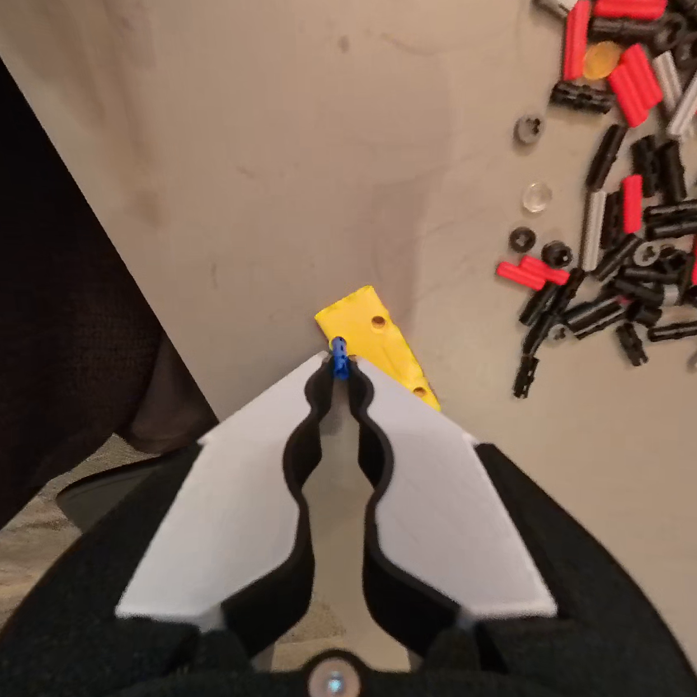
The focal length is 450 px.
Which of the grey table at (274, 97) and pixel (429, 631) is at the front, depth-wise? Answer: pixel (429, 631)
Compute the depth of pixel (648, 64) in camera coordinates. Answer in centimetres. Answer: approx. 12.9 centimetres
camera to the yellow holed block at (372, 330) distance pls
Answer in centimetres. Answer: approx. 16.3 centimetres
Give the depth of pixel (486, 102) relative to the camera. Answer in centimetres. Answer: approx. 13.8 centimetres
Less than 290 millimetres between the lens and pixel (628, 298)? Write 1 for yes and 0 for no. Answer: 1
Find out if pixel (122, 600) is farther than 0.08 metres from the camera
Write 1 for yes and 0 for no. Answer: 0
